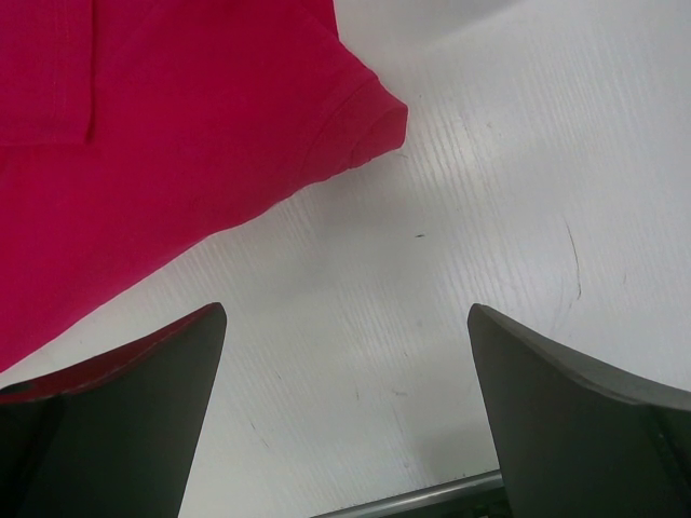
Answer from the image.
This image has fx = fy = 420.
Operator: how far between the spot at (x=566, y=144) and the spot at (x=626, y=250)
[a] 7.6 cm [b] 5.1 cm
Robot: [a]
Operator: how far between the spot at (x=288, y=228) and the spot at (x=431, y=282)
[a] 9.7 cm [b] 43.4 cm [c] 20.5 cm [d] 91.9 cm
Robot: [a]
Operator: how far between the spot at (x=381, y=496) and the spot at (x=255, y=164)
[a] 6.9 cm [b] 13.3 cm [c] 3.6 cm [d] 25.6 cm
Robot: [d]
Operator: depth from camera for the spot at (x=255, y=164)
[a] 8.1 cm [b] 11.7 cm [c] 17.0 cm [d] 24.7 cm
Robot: [d]
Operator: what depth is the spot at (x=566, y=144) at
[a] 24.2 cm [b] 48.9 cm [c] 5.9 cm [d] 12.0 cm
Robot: [a]
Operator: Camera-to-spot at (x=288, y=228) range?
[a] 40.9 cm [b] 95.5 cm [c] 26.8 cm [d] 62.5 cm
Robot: [c]
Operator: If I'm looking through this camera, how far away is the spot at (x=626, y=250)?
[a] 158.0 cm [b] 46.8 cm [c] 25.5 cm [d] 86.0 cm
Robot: [c]
